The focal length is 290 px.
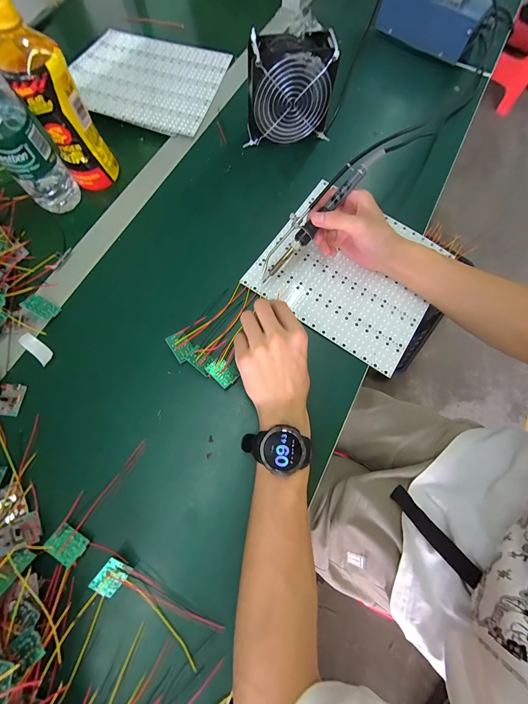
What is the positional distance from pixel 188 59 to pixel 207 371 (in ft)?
1.974

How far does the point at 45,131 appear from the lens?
372mm

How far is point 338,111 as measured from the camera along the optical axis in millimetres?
495

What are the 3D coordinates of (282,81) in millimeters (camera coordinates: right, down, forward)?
(25, -372, 400)

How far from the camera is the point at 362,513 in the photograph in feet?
1.426

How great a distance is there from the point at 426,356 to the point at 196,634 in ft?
3.941

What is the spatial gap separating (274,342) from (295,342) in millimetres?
23

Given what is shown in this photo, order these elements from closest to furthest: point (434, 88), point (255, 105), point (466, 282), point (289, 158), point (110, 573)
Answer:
point (110, 573)
point (466, 282)
point (255, 105)
point (289, 158)
point (434, 88)

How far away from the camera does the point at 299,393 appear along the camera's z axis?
31.2 centimetres

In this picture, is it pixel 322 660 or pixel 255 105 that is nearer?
pixel 255 105

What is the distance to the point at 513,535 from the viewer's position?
1.094 ft

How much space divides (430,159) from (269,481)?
62.7cm

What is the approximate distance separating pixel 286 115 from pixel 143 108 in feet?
0.818

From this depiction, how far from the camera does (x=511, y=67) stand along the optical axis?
1.530 m

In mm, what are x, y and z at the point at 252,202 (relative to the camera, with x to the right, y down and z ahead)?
(-18, -237, 461)

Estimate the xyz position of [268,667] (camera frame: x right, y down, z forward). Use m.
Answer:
(0.004, 0.255, 0.235)

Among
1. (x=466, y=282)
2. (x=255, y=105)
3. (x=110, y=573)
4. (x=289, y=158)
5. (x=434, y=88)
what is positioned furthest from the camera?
(x=434, y=88)

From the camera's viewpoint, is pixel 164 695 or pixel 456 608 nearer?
pixel 164 695

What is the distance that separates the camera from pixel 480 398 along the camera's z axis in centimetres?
113.4

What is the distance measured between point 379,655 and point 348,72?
58.08 inches

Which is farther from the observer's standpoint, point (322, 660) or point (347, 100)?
point (322, 660)

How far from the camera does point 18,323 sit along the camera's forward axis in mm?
366

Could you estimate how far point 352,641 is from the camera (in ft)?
2.941
